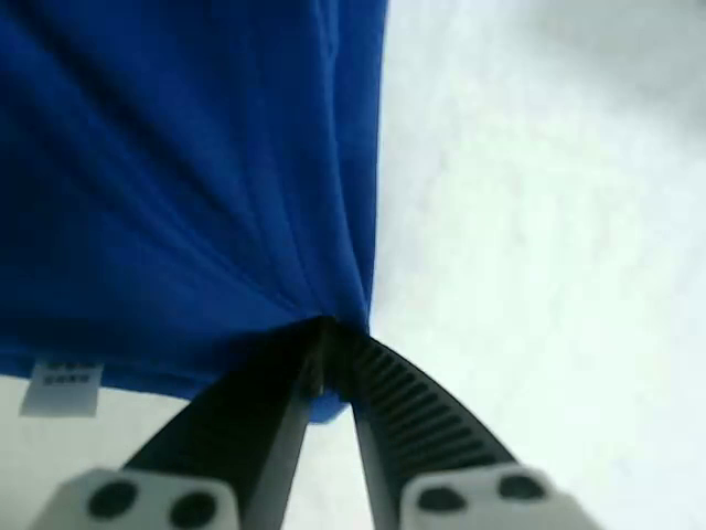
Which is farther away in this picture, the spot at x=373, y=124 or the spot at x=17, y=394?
The spot at x=17, y=394
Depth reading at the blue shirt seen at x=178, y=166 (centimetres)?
11.0 cm
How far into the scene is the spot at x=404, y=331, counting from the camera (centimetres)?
12.5 cm
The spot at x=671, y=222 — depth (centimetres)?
11.3 cm
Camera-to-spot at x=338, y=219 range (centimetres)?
11.1 cm
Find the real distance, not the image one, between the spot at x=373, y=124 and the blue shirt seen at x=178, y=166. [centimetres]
4.4 cm
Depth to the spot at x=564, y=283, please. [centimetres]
11.9 cm
